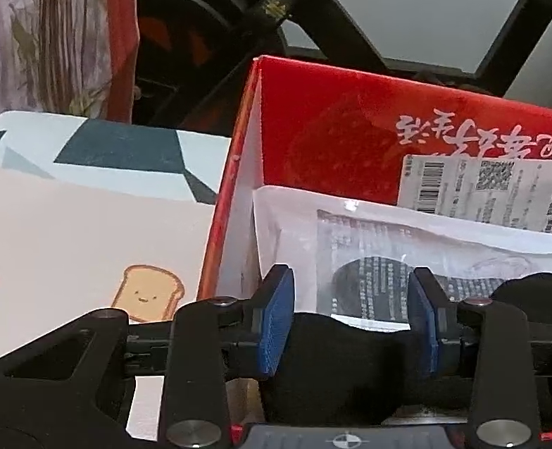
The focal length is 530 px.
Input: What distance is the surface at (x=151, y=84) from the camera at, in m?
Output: 0.856 m.
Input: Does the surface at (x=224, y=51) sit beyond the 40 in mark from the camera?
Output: No.
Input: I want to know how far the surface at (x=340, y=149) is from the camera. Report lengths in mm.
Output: 327 mm.
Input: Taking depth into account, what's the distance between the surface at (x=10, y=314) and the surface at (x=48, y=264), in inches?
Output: 1.8 in.
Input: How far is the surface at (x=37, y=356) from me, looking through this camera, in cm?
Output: 8.4 cm.
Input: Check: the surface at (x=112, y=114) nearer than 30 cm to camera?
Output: No.
